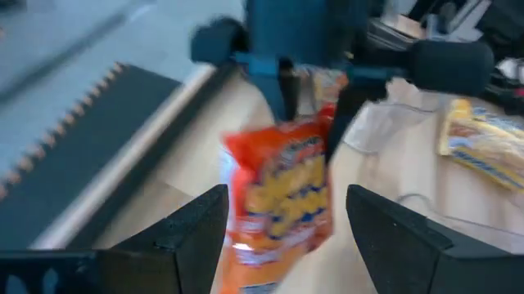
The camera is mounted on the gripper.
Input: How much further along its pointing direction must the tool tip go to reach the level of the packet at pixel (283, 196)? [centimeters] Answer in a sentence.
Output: In the gripper's forward direction, the gap from the tips to the packet at pixel (283, 196) measures 4.8 centimeters.
